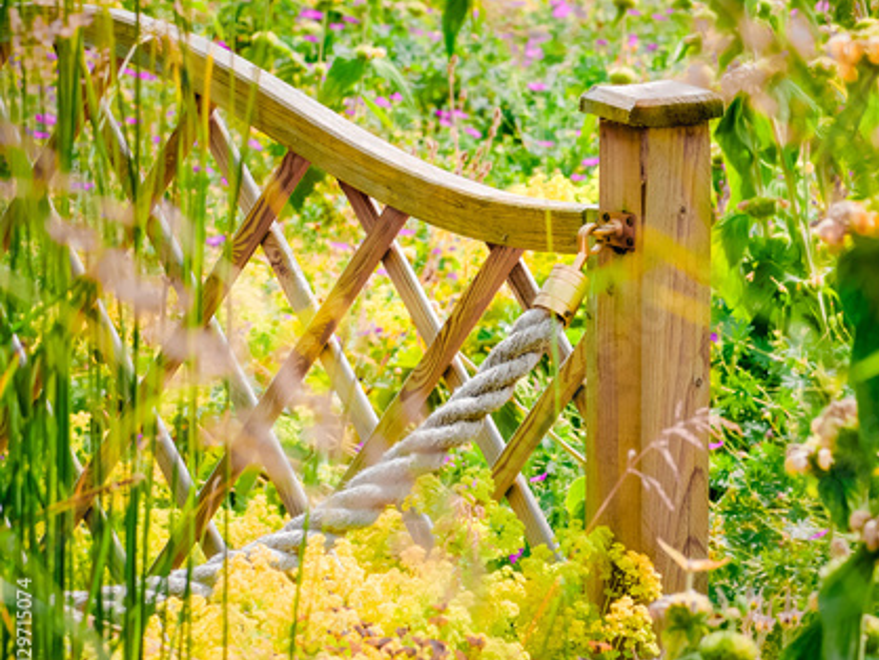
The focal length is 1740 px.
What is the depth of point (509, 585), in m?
1.50
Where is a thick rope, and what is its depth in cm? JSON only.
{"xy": [373, 478], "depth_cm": 159.2}
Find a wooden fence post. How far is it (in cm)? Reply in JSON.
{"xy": [652, 320], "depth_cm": 151.3}
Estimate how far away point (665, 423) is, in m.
1.53
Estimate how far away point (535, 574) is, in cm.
155.3
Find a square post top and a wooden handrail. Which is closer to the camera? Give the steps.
Square post top: at (652, 104), depth ≈ 146.0 cm
Wooden handrail: at (341, 141), depth ≈ 172.7 cm
Depths: 146.0 < 172.7
Answer: square post top
